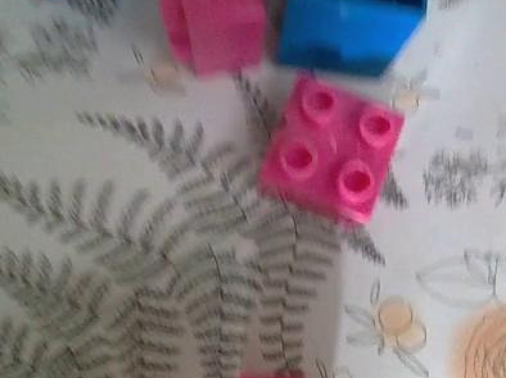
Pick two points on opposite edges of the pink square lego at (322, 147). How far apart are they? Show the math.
Actual span ≈ 3.1 cm
Edge pixels: (278, 129), (387, 174)
Span in the image = sqrt((387 - 278)^2 + (174 - 129)^2) = 118 px
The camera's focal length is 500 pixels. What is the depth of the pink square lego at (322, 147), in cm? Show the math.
Distance from the camera = focal length * actual span / span in the image = 500 * 3.1 / 118 = 13.1 cm
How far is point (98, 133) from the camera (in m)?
0.142
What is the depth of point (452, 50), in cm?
16.0
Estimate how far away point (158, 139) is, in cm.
14.4
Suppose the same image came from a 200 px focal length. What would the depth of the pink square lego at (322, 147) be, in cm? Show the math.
Distance from the camera = focal length * actual span / span in the image = 200 * 3.1 / 118 = 5.3 cm
